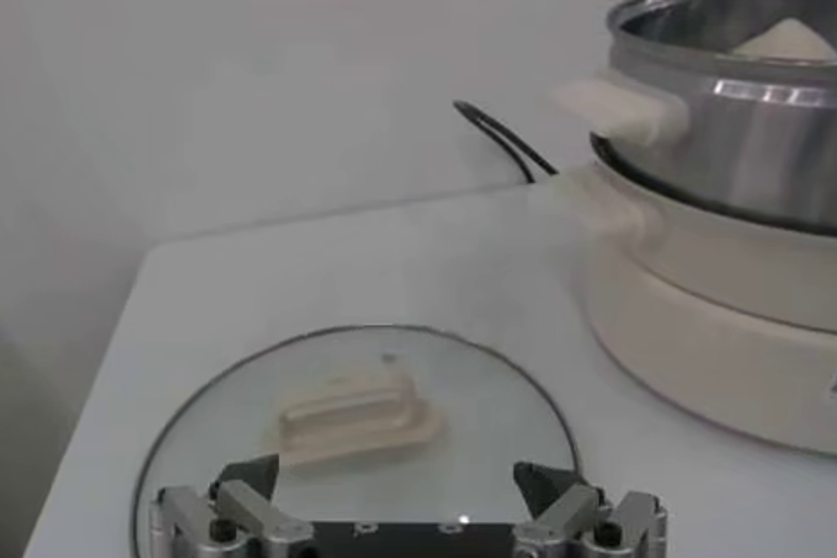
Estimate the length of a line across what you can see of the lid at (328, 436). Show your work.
Physical span ≈ 26.8 cm
Opposite edges: (146, 460), (557, 408)
Span in pixels = √((557 − 146)² + (460 − 408)²) = 414 px
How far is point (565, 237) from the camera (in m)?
0.564
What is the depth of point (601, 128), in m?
0.298
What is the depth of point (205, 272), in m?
0.578
